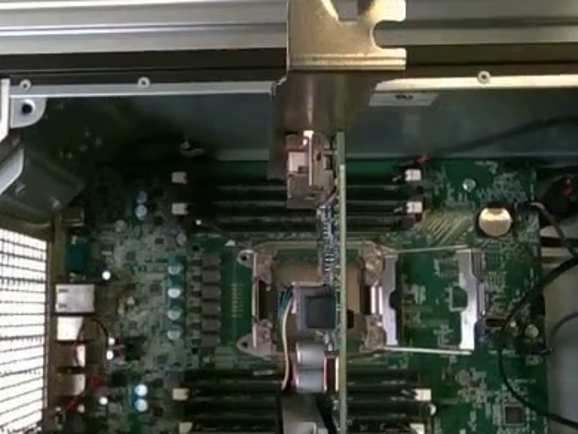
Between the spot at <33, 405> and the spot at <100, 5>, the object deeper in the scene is the spot at <100, 5>.
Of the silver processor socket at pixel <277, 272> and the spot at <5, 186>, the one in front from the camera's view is the spot at <5, 186>.
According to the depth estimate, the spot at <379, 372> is 36.8 cm from the camera.
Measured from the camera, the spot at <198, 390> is 35.9 cm away.
